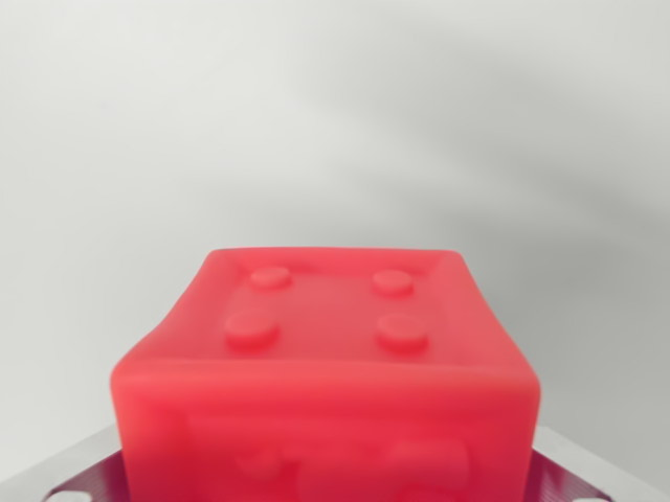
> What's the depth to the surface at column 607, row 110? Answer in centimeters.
27 centimeters.
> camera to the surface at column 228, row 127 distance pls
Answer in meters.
Looks like 0.27 meters.
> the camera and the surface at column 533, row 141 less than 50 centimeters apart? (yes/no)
yes
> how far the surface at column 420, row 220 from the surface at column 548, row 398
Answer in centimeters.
approx 13 centimeters
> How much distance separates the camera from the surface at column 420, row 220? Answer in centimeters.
Roughly 28 centimeters from the viewpoint.
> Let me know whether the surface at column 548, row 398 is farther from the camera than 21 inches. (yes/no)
no
